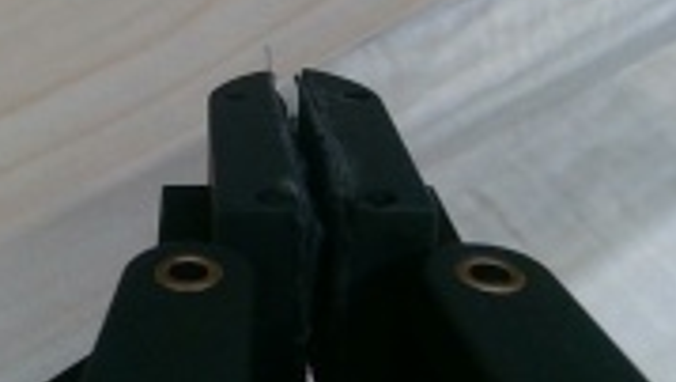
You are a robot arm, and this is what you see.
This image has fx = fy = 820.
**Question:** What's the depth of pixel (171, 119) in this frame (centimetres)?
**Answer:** It's 18.6 centimetres away.

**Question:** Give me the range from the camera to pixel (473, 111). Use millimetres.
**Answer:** That's 194 millimetres.

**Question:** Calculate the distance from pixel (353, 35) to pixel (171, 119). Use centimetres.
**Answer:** Just about 5.1 centimetres.

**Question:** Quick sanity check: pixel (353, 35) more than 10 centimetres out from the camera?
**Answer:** yep

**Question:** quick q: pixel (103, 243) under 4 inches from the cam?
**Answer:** nope

